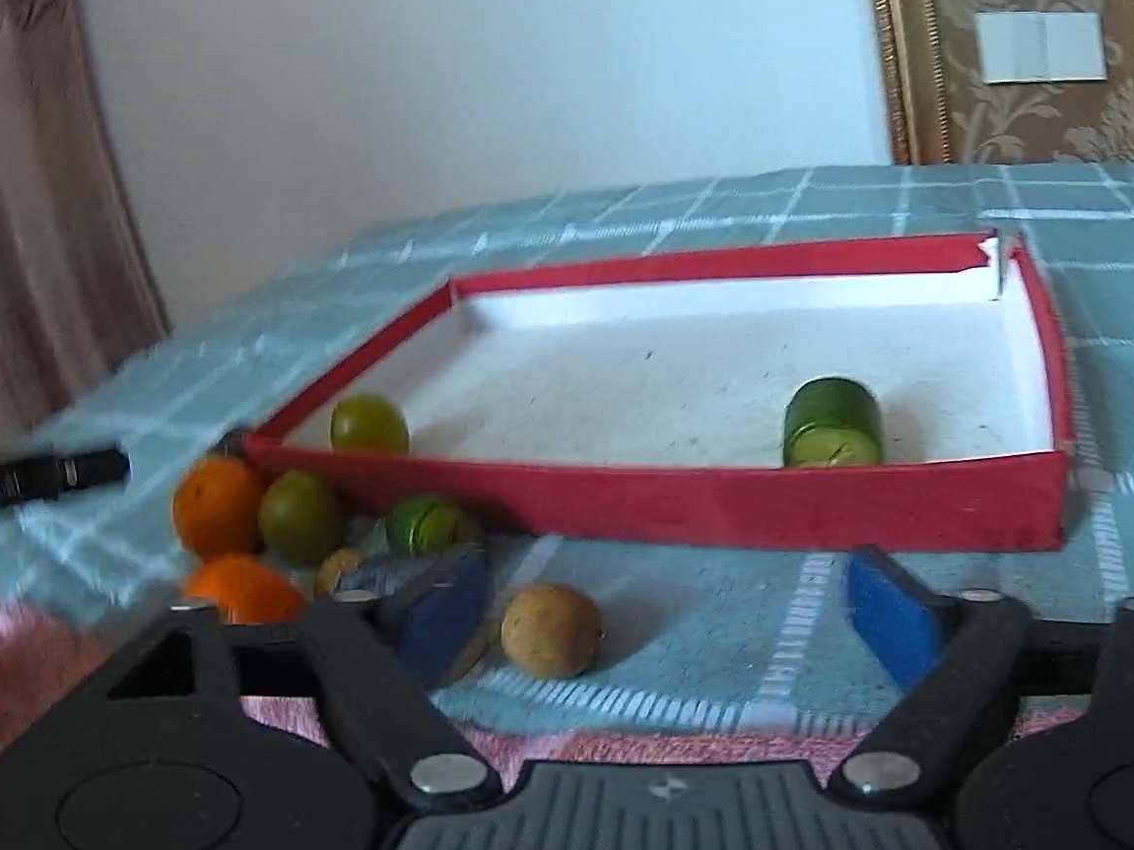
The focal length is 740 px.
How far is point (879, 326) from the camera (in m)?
0.323
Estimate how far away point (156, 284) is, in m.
1.027
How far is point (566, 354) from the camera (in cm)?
35.9
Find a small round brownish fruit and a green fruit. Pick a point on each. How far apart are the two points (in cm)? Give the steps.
Small round brownish fruit: at (551, 633), depth ≈ 17.3 cm
Green fruit: at (299, 517), depth ≈ 23.2 cm
Offset across the image ≈ 10.1 cm
Depth offset = 23.2 − 17.3 = 5.9 cm
Total distance = √(offset across the image² + depth offset²) = √(10.1² + 5.9²) = 11.7 cm
